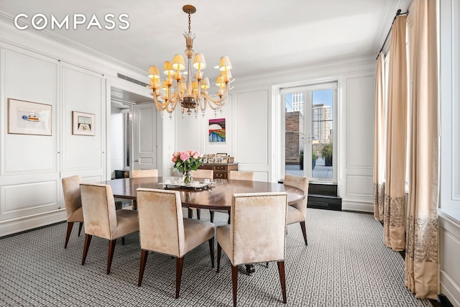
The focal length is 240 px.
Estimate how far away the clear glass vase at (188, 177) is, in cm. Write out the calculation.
Edges: (187, 170), (187, 185)
Physical size ~ 17.9 cm
Apparent size = 185 - 170 = 15 px
Distance from the camera = focal length * physical size / apparent size = 240 * 17.9 / 15 = 286.4 cm
